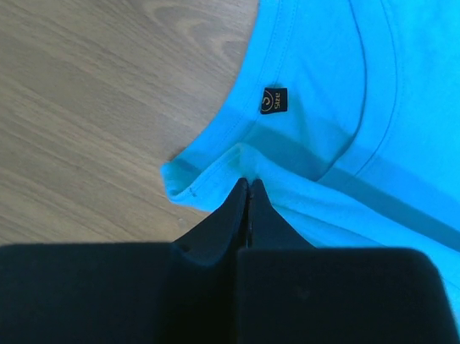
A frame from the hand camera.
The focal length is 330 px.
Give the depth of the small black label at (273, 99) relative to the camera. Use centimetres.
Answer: The small black label at (273, 99) sits about 20.2cm away.
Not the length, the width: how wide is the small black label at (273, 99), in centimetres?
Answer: Looks like 1.5cm.
